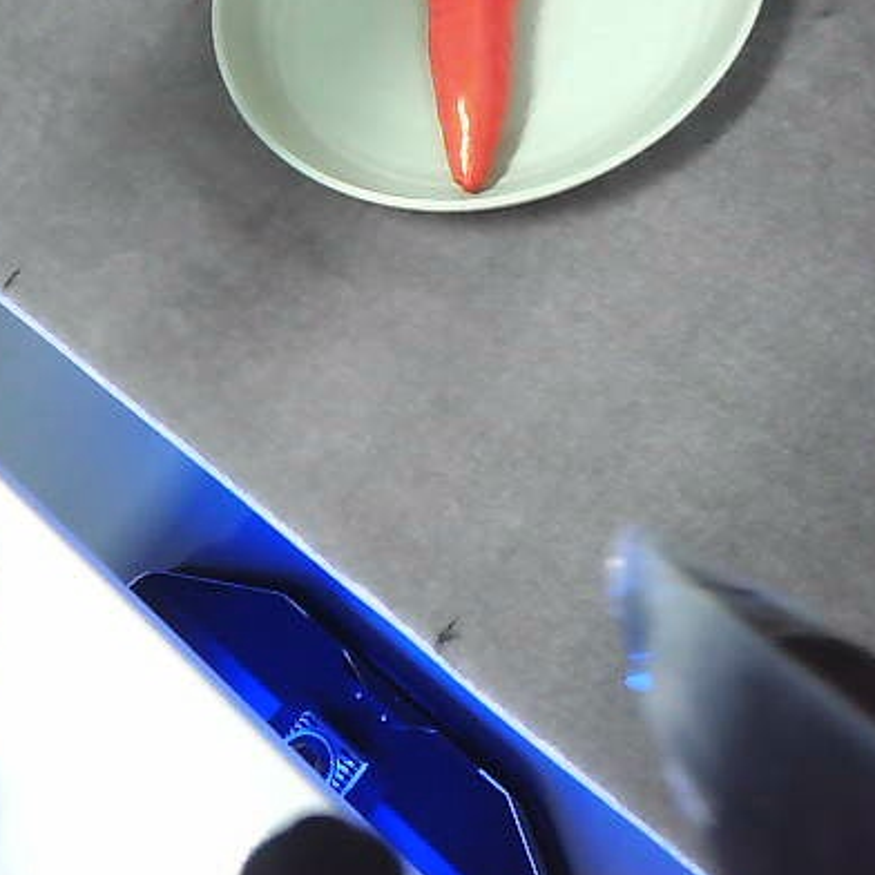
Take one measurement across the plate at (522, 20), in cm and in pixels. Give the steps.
Physical size ≈ 19.1 cm
Endpoints: (213, 20), (753, 20)
Size in pixels = 753 - 213 = 540 px
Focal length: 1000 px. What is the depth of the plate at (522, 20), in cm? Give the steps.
Depth = focal length * physical size / size in pixels = 1000 * 19.1 / 540 = 35.4 cm
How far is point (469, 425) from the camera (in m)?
0.333
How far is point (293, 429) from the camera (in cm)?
34.8
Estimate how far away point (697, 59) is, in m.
0.340
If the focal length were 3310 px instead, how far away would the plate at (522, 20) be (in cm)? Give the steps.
Depth = focal length * physical size / size in pixels = 3310 * 19.1 / 540 = 117.1 cm
